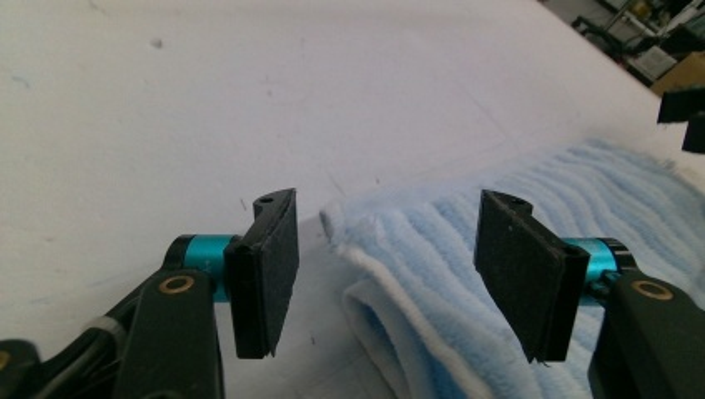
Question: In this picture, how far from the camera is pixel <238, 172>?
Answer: 149mm

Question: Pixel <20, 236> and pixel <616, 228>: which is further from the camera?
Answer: pixel <616, 228>

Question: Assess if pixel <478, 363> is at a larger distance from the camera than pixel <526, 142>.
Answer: nope

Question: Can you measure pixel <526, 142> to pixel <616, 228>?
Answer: 78mm

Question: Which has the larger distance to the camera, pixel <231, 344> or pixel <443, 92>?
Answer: pixel <443, 92>

